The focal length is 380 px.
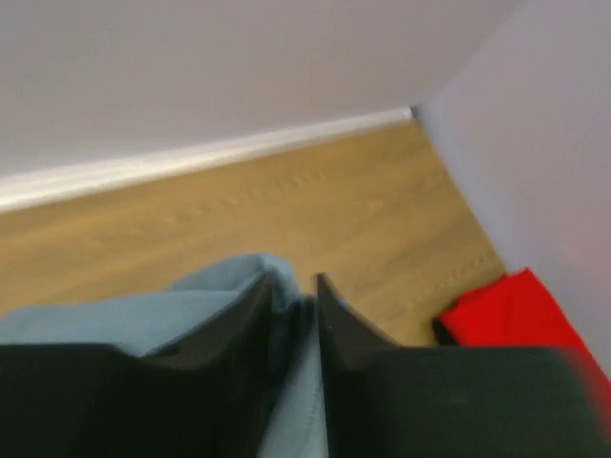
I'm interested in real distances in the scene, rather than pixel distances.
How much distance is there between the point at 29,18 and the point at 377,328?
19.61 inches

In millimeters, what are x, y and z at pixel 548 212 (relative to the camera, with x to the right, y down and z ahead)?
(400, -35, 615)

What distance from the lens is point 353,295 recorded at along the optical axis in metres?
0.543

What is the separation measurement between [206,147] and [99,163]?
0.451 ft

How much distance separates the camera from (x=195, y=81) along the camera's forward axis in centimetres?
40.1

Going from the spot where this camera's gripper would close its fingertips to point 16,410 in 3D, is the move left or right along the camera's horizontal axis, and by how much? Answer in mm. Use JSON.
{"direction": "left", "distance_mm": 18}

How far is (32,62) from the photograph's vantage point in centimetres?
30.2

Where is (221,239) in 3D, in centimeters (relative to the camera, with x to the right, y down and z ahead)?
(-11.6, 0.7, 50.0)

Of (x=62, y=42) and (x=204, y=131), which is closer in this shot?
(x=62, y=42)

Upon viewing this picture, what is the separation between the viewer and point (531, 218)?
2.105ft

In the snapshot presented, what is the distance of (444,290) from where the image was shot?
61.0cm

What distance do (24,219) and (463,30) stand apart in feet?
2.075

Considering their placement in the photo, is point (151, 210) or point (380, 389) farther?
point (151, 210)

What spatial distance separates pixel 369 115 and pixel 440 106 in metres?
0.170

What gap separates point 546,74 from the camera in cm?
56.4

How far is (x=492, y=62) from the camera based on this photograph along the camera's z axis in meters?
0.626

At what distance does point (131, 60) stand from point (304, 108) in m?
0.261

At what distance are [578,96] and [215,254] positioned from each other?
565 millimetres

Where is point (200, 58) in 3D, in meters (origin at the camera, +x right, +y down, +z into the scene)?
(-0.109, -0.177, 0.376)

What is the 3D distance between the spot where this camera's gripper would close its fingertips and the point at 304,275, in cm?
37.8

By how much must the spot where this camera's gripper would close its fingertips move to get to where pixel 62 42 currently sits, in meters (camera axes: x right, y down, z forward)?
(-0.191, -0.173, 0.148)

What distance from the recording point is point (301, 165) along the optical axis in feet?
1.979

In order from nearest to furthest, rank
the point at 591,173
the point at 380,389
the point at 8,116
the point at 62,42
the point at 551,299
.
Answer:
the point at 380,389, the point at 62,42, the point at 8,116, the point at 591,173, the point at 551,299

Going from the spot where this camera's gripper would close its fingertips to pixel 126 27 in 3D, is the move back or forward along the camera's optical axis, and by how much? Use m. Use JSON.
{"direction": "forward", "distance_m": 0.161}

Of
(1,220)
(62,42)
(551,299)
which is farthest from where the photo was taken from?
(551,299)

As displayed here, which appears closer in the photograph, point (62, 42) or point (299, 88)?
point (62, 42)

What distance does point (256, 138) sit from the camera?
562 millimetres
